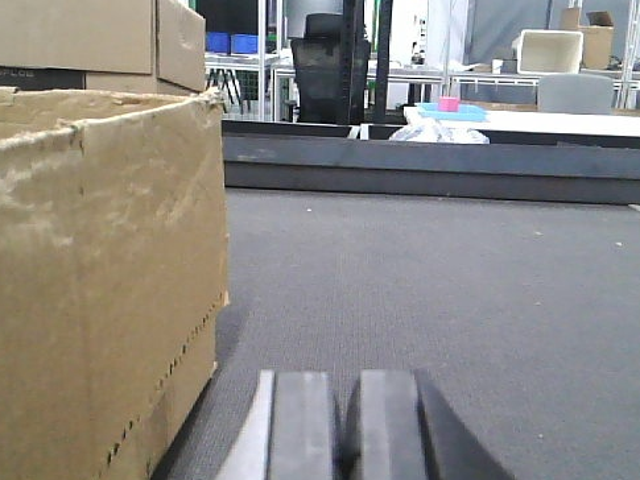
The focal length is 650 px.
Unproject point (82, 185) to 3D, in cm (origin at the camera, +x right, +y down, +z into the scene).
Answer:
(-8.4, -1.9, 23.5)

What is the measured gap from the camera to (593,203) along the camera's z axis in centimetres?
101.1

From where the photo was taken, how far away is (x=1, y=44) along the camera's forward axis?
3.204ft

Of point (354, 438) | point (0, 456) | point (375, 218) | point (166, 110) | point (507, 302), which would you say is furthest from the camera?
point (375, 218)

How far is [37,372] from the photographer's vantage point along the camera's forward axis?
0.207 m

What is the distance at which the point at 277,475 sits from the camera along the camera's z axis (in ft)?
0.276

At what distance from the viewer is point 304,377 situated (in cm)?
10.5

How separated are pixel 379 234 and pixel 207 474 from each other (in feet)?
1.609

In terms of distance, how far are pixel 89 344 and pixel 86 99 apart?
22.7 centimetres

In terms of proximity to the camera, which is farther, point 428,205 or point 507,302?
point 428,205

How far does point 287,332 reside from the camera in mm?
534

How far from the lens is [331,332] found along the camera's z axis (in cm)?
53.5

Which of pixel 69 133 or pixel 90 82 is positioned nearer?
pixel 69 133

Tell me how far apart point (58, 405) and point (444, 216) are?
72.4 cm

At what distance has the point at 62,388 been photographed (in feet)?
0.736

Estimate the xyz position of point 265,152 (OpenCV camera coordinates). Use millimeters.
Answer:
(-83, -135, 1003)

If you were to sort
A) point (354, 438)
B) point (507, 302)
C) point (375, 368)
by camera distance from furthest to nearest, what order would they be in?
1. point (507, 302)
2. point (375, 368)
3. point (354, 438)

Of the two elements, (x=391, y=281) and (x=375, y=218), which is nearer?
(x=391, y=281)

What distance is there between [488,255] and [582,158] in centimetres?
37.7

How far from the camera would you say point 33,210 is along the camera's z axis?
20.2 centimetres

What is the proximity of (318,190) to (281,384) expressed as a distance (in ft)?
3.050

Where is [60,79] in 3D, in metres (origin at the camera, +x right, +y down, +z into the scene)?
(-0.387, -0.239, 0.991)

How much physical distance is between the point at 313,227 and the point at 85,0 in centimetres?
49.2
